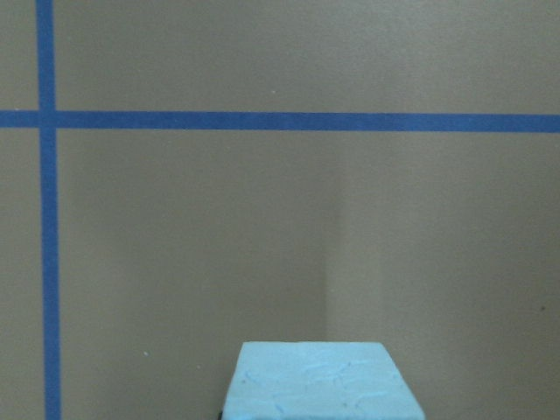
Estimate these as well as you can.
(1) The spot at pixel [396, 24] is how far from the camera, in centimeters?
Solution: 22 cm
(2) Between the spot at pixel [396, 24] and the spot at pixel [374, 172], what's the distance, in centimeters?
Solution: 8 cm
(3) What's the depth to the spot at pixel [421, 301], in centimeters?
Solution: 23 cm
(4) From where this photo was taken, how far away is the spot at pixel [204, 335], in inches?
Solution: 9 in
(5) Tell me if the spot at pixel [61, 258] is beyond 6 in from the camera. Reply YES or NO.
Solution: YES
